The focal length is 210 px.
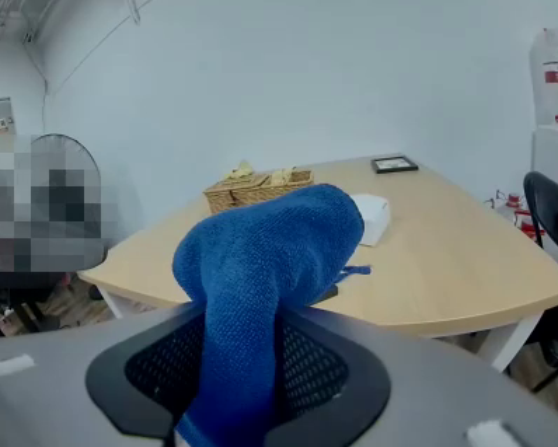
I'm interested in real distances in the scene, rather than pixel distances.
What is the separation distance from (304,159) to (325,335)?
1142 mm

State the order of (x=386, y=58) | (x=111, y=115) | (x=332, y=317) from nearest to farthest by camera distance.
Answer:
(x=332, y=317) → (x=386, y=58) → (x=111, y=115)

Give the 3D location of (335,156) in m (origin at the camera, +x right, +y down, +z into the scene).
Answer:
(0.309, -0.352, 1.095)

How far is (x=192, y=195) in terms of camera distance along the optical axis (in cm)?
141.9

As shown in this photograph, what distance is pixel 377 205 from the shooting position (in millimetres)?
381

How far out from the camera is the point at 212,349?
0.260 feet

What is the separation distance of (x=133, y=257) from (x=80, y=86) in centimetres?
219.4

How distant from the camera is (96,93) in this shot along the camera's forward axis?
123.6 centimetres

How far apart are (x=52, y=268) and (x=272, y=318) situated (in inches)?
6.59

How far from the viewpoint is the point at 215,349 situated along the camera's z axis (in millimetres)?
79

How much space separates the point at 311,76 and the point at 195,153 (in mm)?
854

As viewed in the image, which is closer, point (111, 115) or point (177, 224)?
point (177, 224)

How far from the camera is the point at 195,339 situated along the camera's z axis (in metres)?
0.082

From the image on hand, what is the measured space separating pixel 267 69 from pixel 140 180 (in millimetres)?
1303

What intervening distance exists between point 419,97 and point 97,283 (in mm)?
1456

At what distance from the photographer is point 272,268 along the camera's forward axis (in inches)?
3.69

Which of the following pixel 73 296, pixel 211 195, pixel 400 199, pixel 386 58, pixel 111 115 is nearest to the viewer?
pixel 400 199

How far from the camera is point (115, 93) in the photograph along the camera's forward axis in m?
1.199

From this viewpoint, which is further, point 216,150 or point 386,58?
point 216,150

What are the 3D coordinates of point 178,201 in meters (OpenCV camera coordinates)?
(-0.754, -0.163, 1.474)

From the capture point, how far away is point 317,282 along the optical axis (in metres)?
0.110

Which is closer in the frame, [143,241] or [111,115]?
[143,241]

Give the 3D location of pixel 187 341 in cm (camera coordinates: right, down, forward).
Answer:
(-3.6, 4.9, 7.6)
